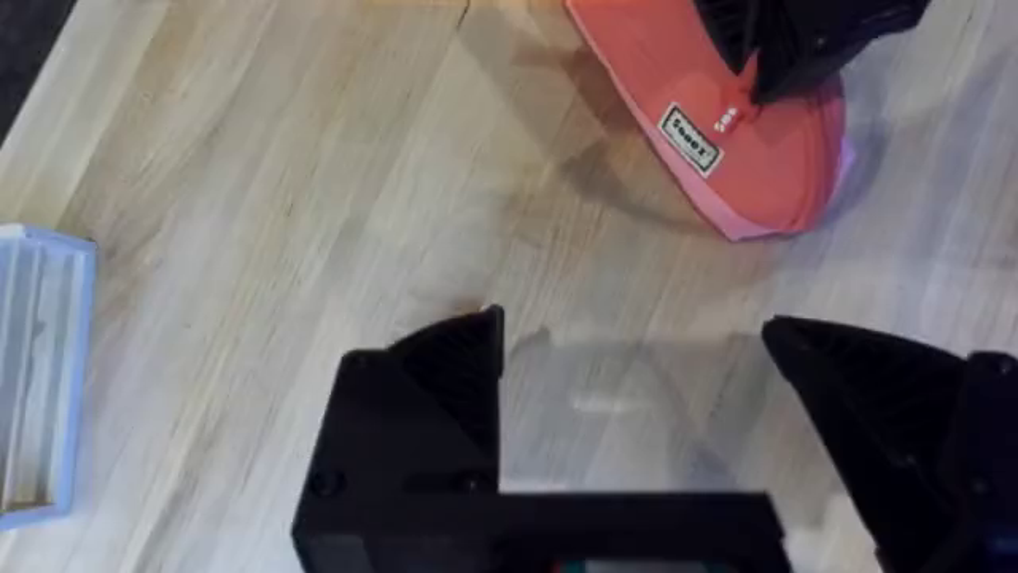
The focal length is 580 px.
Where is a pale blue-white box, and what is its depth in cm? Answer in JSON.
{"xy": [32, 382], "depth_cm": 37.0}
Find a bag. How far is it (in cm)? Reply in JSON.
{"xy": [748, 145], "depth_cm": 25.7}
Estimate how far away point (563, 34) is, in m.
0.362
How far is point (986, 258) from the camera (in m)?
0.287
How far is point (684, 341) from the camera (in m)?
0.310
